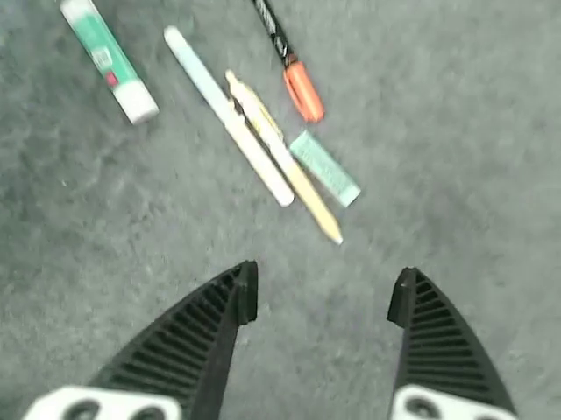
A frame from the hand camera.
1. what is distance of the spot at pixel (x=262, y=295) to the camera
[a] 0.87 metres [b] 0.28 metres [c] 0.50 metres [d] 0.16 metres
[b] 0.28 metres
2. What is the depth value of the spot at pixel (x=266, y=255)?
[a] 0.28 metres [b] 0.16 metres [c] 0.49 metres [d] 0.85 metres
[a] 0.28 metres
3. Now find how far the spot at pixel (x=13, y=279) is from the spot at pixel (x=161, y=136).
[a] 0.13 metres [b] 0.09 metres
[a] 0.13 metres
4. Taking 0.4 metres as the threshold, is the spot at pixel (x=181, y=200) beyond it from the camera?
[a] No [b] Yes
[a] No
